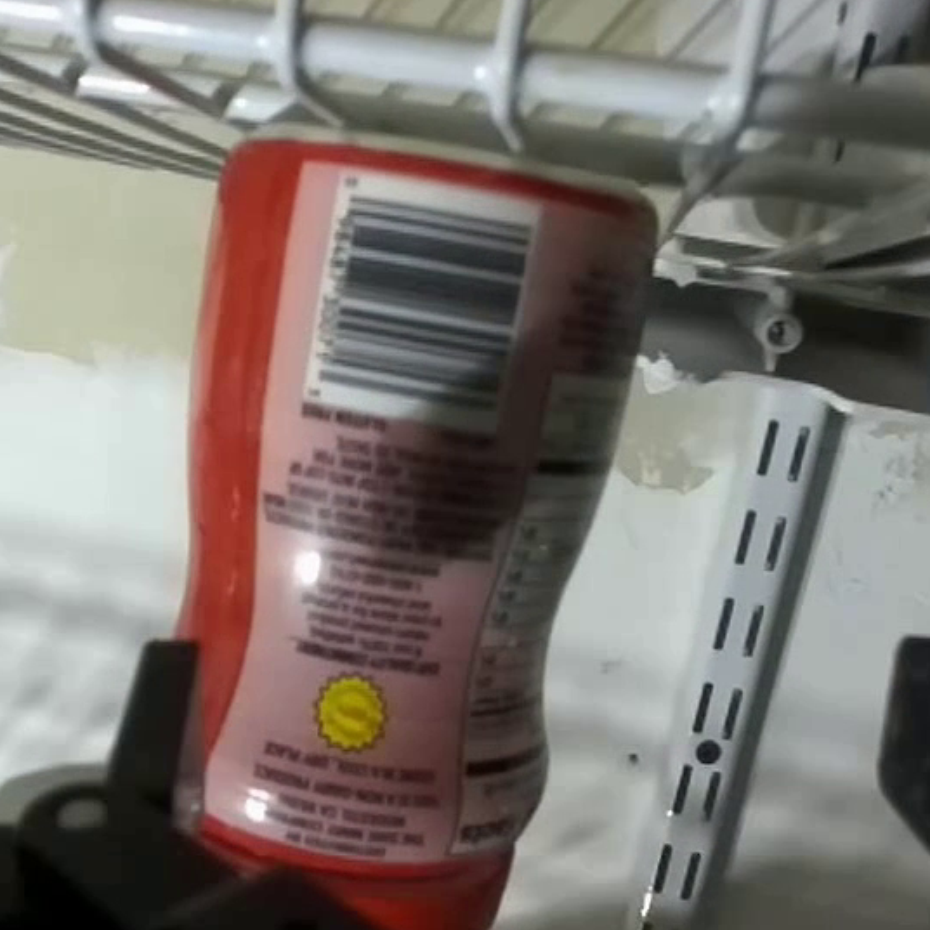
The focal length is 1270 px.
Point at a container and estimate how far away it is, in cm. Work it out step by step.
Position in the image: (391, 491)
Edges: (190, 516), (568, 577)
Size in the image = sqrt((568 - 190)^2 + (577 - 516)^2) = 383 px
True size ≈ 6.0 cm
Depth = focal length * true size / size in the image = 1270 * 6.0 / 383 = 19.9 cm
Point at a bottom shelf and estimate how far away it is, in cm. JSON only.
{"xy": [372, 51], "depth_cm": 14.3}
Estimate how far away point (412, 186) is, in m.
0.174
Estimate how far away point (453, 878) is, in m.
0.199
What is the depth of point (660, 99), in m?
0.133
